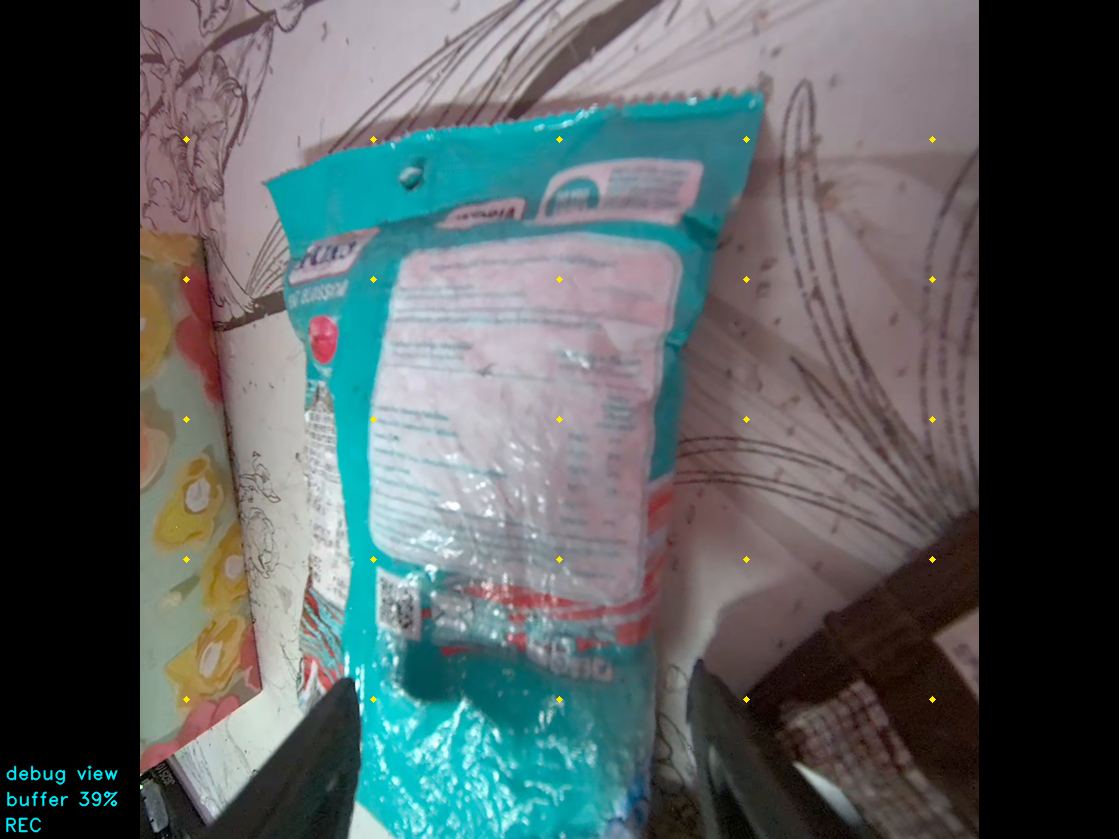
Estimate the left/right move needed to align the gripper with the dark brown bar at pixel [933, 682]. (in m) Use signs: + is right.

+0.061

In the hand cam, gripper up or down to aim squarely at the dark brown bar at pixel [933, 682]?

up

